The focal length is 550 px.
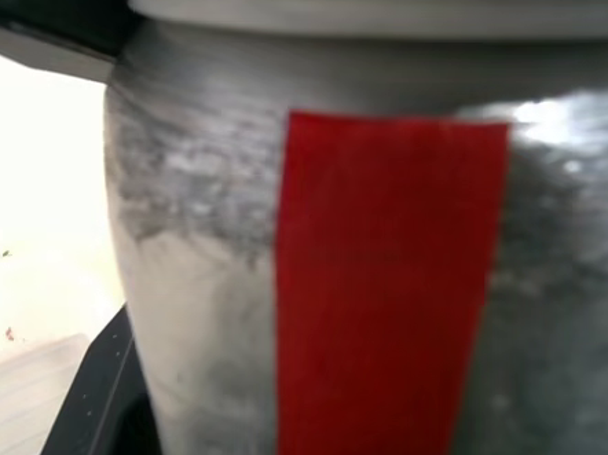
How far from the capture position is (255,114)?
5.4 centimetres

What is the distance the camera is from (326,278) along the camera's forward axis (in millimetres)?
54

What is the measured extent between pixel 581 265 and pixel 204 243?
3.8cm

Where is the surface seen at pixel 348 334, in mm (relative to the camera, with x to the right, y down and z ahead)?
(5, 11, 56)

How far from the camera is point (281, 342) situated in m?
0.057

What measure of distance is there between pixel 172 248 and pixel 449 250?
2.9 cm

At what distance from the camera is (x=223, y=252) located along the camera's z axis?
5.6 cm

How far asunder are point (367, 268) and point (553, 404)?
2.5 cm

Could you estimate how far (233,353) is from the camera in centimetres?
5.9

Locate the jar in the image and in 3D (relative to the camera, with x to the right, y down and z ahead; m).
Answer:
(422, 319), at (0.012, 0.009, 0.055)

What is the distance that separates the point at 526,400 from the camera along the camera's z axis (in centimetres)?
5.7

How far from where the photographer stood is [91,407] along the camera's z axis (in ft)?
0.211

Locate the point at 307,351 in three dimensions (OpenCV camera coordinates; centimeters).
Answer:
(0.0, 1.3, 5.7)

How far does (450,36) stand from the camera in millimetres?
50
